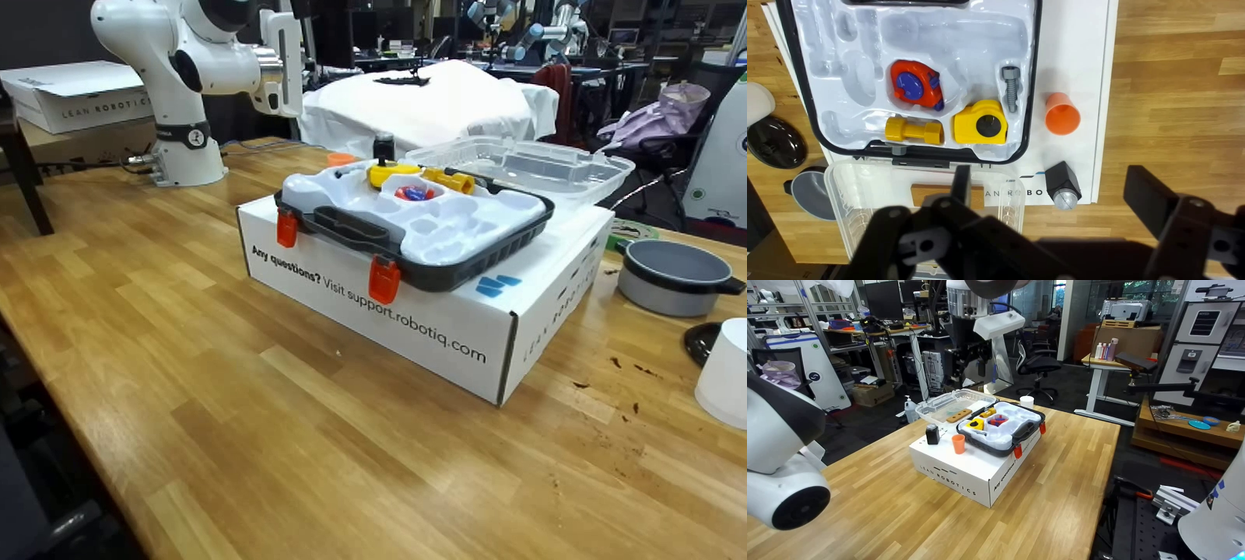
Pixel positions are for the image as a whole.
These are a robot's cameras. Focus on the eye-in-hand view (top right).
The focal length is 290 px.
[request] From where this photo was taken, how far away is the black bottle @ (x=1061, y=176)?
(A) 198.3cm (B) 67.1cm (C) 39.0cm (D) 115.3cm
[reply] (C)
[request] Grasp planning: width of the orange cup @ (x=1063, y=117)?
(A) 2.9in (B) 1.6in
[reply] (B)
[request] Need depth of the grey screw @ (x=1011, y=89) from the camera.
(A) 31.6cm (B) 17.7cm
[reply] (A)
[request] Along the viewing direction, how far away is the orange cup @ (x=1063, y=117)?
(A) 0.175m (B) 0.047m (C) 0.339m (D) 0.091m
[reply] (C)
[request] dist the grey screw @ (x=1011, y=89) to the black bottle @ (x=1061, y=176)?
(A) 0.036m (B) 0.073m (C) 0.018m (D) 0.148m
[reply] (D)
